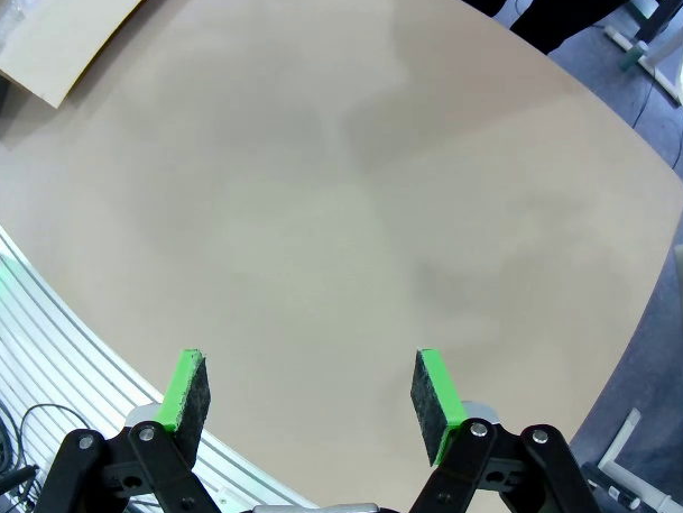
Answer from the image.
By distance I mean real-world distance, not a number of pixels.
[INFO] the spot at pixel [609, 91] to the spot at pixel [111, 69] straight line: 172.2 cm.
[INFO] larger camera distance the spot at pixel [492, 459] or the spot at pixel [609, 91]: The spot at pixel [609, 91].
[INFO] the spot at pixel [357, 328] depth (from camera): 40.4 cm.
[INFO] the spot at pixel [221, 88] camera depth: 42.5 cm.
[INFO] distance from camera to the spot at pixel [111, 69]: 43.7 cm.
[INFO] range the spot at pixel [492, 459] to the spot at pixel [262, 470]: 36.6 cm.
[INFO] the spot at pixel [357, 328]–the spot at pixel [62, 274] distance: 36.3 cm.
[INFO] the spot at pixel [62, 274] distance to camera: 41.6 cm.
